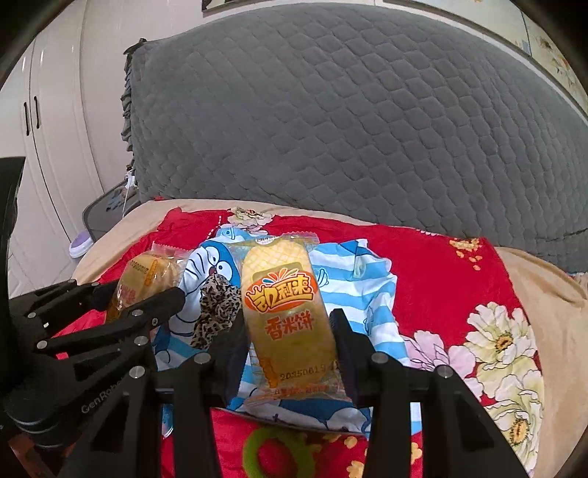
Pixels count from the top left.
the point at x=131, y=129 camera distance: 54.8 centimeters
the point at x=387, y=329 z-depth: 22.2 centimeters
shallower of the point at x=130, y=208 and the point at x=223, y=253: the point at x=223, y=253
